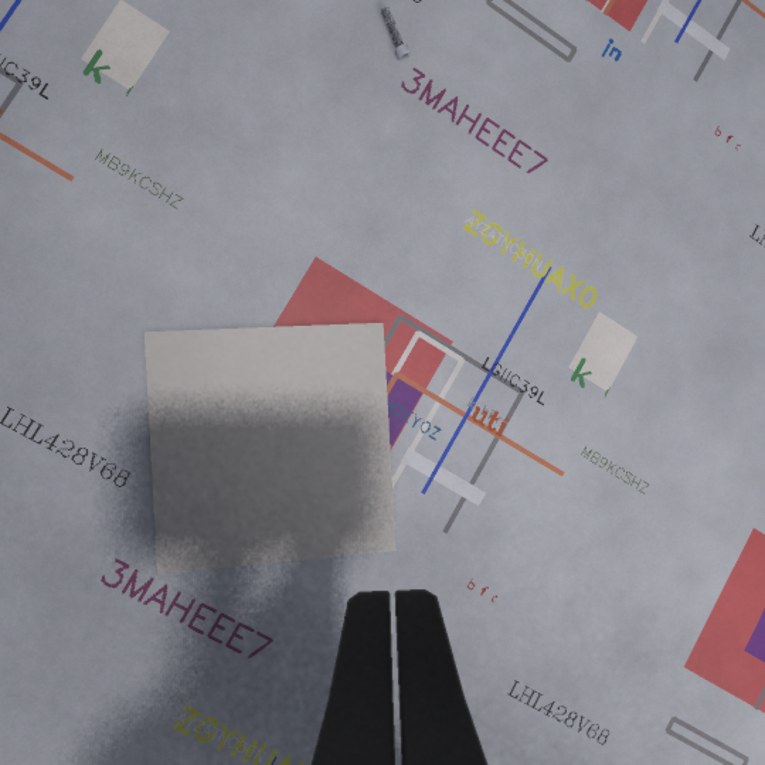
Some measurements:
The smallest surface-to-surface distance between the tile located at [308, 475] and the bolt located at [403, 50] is 12 centimetres.
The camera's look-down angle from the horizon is 80 deg.
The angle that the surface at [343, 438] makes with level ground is 0 deg.
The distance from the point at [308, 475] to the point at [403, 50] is 20 centimetres.
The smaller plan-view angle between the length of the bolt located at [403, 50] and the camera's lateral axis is 66 deg.
